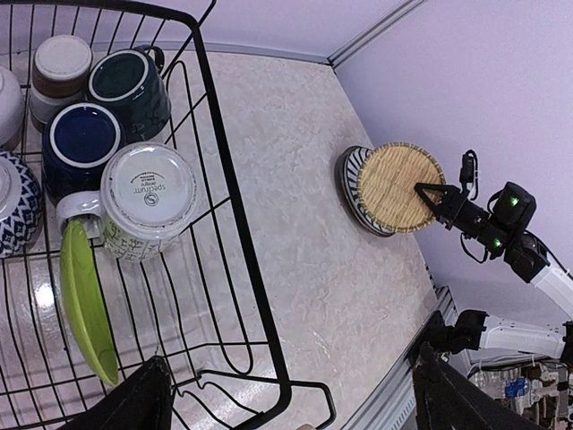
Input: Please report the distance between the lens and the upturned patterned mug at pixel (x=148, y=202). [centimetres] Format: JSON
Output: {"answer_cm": 23.4}
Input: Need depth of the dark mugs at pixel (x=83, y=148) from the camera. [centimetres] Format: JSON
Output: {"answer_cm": 23.8}
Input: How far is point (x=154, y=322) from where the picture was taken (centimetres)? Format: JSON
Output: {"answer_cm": 33.0}
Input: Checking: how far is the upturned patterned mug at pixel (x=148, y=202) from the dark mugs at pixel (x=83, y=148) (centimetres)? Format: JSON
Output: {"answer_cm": 8.7}
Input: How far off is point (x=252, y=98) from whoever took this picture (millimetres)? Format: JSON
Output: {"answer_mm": 556}
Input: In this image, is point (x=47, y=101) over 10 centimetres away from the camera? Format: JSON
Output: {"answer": true}
